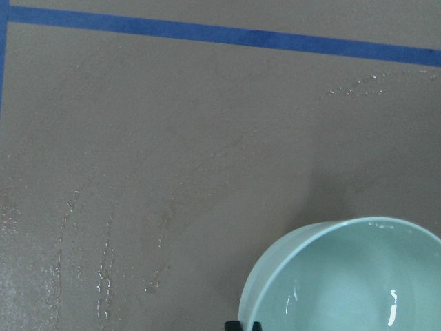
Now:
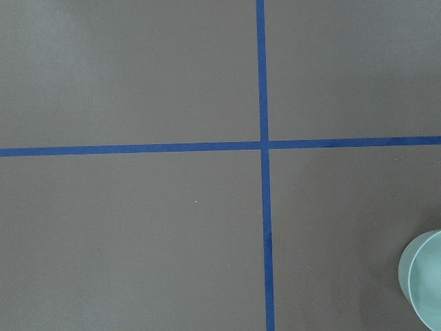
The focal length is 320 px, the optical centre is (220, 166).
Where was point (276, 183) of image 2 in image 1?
[15, 91]
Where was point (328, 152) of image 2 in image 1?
[122, 42]
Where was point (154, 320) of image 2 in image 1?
out of view
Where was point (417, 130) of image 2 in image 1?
[300, 23]
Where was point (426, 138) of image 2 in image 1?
[313, 41]
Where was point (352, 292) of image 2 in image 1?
[133, 308]
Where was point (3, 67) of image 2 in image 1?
out of view
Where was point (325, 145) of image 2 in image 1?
[118, 27]
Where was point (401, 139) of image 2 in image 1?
[266, 36]
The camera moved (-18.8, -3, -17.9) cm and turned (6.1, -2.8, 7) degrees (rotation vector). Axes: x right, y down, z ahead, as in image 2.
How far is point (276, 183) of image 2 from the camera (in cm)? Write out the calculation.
In image 1: (15, 91)
Lens distortion: small
Without the rotation = (15, 91) rotated by (-6.1, 2.8, -7) degrees = (34, 151)
Parallax in x = 34 - 276 = -242 px
Pixels from centre = 34 - 220 = -186 px
Depth = (focal length × move right - pixels from centre × move ahead) / parallax = (320 × (-18.8) - (-186) × (-17.9)) / (-242) = (-6016 - 3329.4) / (-242) = -9345.4 / (-242) = 38.6 cm
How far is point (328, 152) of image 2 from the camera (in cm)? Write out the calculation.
In image 1: (122, 42)
Lens distortion: small
Without the rotation = (122, 42) rotated by (-6.1, 2.8, -7) degrees = (130, 92)
Parallax in x = 130 - 328 = -198 px
Pixels from centre = 130 - 220 = -90 px
Depth = (focal length × move right - pixels from centre × move ahead) / parallax = (320 × (-18.8) - (-90) × (-17.9)) / (-198) = (-6016 - 1611) / (-198) = -7627 / (-198) = 38.5 cm
